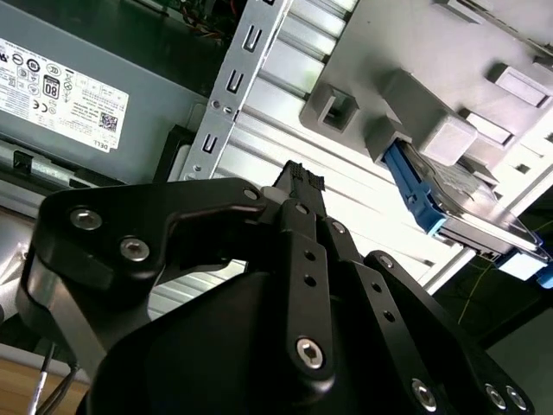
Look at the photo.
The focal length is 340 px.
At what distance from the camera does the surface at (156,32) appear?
25.3 cm.
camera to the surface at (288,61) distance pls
32.8 cm.
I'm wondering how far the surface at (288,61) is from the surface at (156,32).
12.6 cm.
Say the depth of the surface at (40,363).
63.7 cm.
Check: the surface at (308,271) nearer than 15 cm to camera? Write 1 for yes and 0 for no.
1
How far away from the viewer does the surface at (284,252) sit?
9.2 cm.
